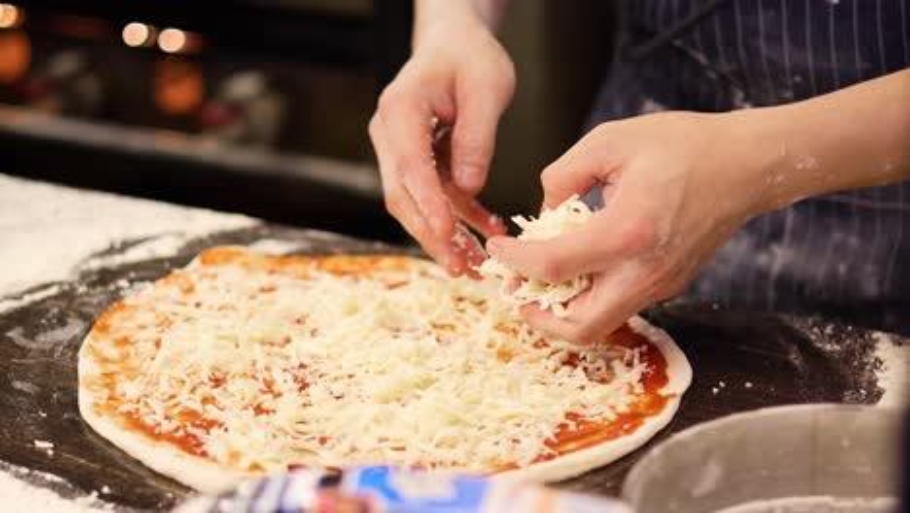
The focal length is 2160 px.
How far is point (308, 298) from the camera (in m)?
1.24
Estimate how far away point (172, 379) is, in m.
1.13
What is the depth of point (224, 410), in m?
1.10
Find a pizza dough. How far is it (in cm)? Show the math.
Pixel: (358, 376)
Edges: (78, 358), (685, 387)
Span in pixels = sqrt((685 - 78)^2 + (387 - 358)^2) = 608 px
True span: about 32.0 cm
Depth = focal length * true span / span in pixels = 2160 * 32.0 / 608 = 113.7 cm
